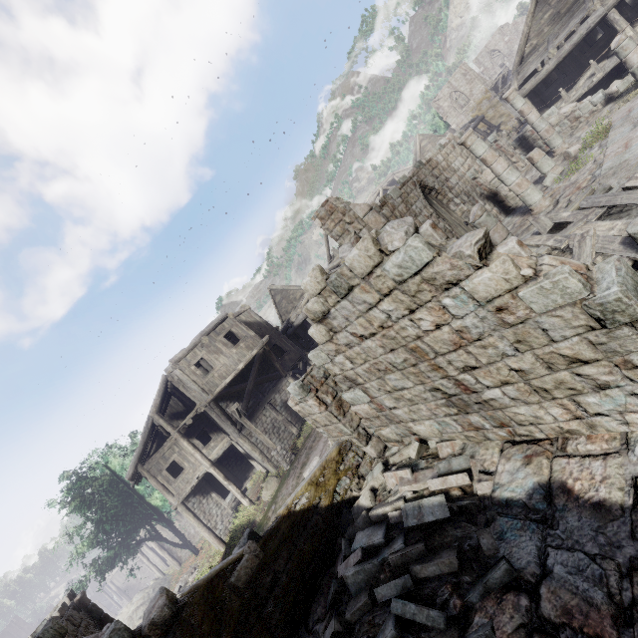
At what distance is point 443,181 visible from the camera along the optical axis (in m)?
14.5

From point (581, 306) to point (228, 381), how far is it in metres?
17.5

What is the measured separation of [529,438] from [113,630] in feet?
23.2

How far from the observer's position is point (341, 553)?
6.09m

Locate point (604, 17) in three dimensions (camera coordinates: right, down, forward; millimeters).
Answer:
(13835, -14608, 15453)

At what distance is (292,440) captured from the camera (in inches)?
815

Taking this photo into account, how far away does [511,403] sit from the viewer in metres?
4.70

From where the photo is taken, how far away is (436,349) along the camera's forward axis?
484 centimetres

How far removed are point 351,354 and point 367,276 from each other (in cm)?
200

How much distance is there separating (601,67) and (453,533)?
24.4 metres

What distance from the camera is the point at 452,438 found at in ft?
20.1

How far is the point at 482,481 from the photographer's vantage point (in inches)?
196

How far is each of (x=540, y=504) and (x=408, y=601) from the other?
216 centimetres

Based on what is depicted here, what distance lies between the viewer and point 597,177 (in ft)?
32.3

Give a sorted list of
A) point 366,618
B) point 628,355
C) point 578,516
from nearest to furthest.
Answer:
point 628,355, point 578,516, point 366,618

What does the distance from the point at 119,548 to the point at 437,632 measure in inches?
1178

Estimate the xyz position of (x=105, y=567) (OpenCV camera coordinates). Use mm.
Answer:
(-15553, 18091, 23203)

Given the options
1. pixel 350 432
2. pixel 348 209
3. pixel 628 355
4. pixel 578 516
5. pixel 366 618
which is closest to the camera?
pixel 628 355

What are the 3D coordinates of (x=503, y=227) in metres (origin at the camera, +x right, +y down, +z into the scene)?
(5.59, -2.76, 9.64)

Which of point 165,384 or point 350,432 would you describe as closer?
point 350,432

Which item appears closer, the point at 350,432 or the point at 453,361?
the point at 453,361

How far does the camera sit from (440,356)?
4891 millimetres
